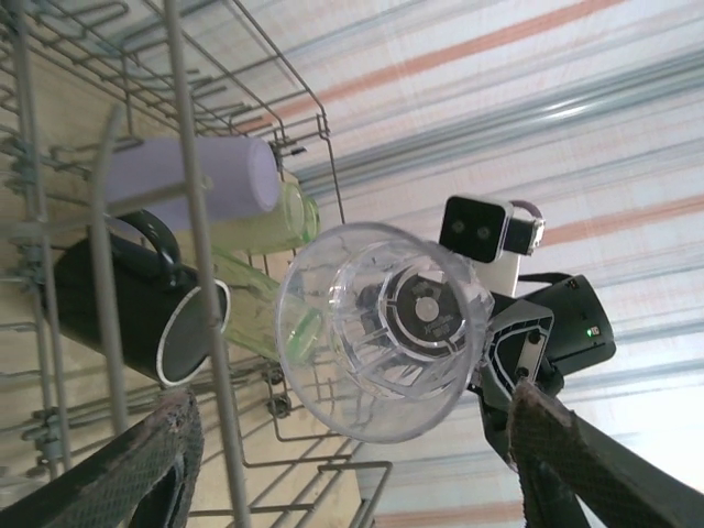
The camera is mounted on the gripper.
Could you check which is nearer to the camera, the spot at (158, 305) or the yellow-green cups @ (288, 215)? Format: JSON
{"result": "spot at (158, 305)"}
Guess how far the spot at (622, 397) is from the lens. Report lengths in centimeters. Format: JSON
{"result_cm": 83.1}
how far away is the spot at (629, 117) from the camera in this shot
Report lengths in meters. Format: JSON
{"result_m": 0.853}
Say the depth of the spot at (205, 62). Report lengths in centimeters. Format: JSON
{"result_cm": 53.2}
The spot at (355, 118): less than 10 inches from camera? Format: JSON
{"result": false}
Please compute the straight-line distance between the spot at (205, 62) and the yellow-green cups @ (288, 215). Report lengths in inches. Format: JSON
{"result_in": 9.9}
